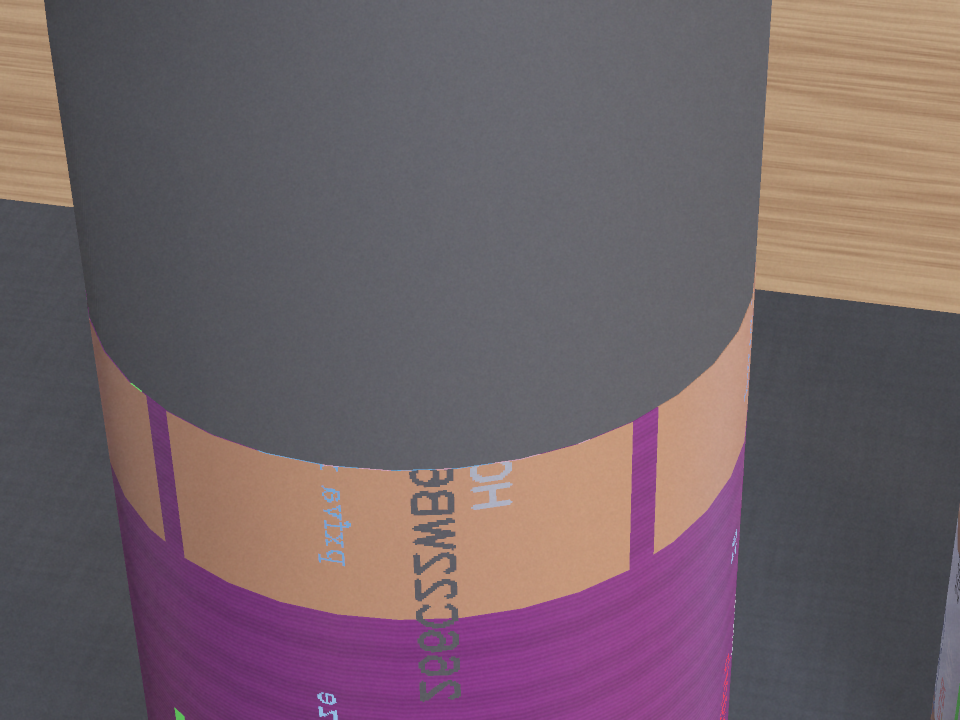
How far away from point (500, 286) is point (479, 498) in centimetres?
2.6

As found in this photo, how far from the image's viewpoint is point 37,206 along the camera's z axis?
0.55 metres

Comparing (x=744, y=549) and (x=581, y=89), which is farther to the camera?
(x=744, y=549)

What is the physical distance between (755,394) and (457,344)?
0.882 feet

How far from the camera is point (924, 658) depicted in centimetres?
43.0

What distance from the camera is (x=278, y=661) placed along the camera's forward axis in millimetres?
261

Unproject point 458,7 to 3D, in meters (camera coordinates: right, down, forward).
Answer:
(-0.002, -0.032, 0.215)

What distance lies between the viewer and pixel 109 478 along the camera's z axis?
1.557 ft

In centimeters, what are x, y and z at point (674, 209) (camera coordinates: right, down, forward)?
(1.9, -1.5, 23.3)

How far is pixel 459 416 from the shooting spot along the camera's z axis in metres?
0.24

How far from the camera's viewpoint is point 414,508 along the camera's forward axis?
0.796ft

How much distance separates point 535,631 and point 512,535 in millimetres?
15

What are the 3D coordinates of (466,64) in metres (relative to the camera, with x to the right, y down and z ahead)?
(-0.001, -0.027, 0.216)

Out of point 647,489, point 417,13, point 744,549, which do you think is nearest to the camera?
point 417,13

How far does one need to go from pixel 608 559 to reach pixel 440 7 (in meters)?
0.07

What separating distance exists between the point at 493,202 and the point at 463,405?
0.02 metres

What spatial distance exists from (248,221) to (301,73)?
16mm

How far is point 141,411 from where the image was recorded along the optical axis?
9.96 inches

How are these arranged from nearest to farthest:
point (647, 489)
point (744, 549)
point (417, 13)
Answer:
point (417, 13)
point (647, 489)
point (744, 549)

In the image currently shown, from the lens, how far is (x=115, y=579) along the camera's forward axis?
45.1cm

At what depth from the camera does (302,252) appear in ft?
0.74
